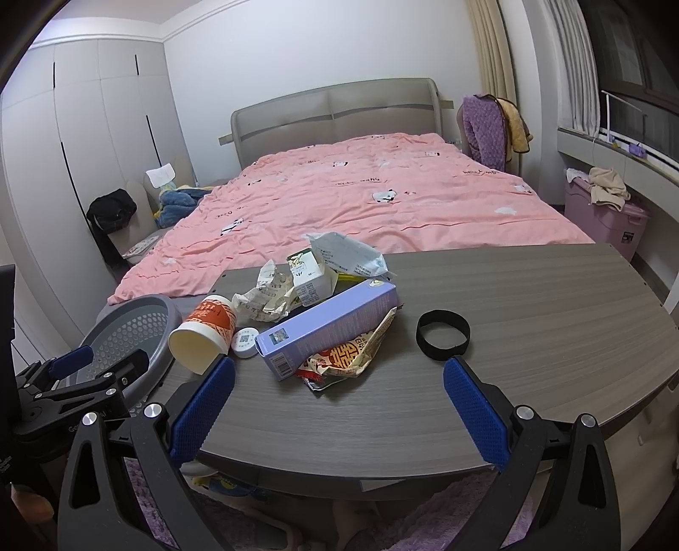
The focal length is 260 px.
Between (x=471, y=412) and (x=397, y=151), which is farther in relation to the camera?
(x=397, y=151)

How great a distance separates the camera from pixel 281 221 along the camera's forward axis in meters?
0.822

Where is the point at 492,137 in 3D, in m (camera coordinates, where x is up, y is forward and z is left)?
(0.867, 1.168, -0.903)

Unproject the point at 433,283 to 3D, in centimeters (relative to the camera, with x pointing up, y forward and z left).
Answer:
(0.1, 32.7, -12.3)

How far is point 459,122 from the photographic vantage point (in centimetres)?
132.0

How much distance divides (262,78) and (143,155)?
50.98 inches

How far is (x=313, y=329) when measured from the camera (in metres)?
0.240

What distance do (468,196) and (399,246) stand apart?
0.417 meters

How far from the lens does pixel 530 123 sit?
4.556ft

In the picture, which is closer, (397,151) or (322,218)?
(322,218)

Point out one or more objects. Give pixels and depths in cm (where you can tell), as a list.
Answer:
- white carton [310,276]: 30.4 cm
- pink storage box [603,225]
- pink-covered bed [361,199]: 86.6 cm
- wooden table [531,297]: 27.0 cm
- plastic wrapper [352,254]: 28.7 cm
- black band [444,335]

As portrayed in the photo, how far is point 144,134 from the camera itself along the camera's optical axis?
5.068 feet

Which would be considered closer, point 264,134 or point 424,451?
point 424,451

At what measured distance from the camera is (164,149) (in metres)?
1.866

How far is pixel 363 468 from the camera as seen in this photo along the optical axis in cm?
16.6

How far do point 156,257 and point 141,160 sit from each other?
1.522 m

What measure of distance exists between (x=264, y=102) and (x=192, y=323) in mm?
2453

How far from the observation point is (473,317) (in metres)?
0.268
